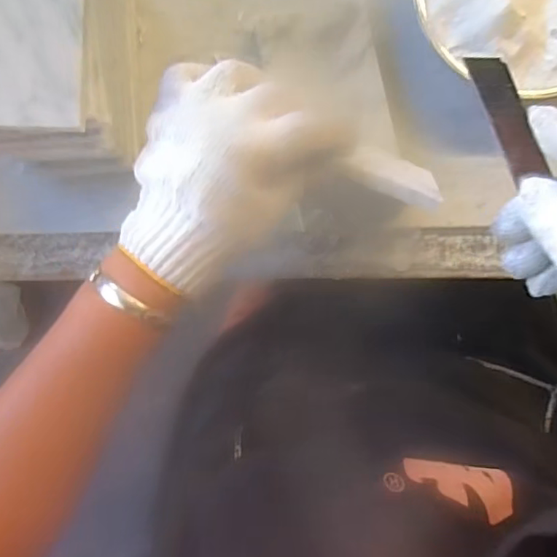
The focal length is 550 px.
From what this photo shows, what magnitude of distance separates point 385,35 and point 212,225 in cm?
20.0

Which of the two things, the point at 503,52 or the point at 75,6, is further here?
the point at 503,52

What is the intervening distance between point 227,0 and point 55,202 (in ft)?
0.631

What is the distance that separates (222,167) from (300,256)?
0.496 ft

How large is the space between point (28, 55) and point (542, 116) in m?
0.259

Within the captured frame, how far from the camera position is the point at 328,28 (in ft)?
1.264

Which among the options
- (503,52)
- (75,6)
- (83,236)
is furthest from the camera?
(83,236)

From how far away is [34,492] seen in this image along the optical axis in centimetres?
29.5

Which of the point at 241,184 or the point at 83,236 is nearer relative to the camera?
the point at 241,184

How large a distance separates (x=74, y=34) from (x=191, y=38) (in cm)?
13.8

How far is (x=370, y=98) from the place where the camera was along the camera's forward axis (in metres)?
0.380

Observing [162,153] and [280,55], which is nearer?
[162,153]

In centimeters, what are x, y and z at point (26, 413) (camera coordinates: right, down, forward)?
(-13.8, 7.4, 29.3)

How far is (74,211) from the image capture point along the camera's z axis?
39.9cm

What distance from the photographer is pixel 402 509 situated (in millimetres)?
233

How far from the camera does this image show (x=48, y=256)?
1.346 ft

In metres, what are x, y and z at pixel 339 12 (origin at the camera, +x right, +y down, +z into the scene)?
(0.042, -0.186, 0.386)

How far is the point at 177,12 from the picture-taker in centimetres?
39.7

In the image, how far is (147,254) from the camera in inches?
11.41

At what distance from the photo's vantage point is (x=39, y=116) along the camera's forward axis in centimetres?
27.8

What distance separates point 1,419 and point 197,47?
281 millimetres

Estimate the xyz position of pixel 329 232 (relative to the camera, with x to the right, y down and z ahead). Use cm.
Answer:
(3.7, -3.4, 40.6)

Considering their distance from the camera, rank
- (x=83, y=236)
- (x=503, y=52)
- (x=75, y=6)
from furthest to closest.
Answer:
(x=83, y=236) > (x=503, y=52) > (x=75, y=6)
